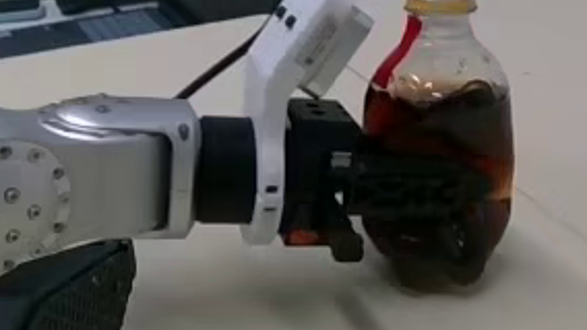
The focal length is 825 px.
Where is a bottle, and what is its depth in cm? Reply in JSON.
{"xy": [437, 137], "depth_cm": 37.7}
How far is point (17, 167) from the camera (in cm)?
30.1
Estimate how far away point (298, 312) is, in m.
0.388
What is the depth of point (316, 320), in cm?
38.3
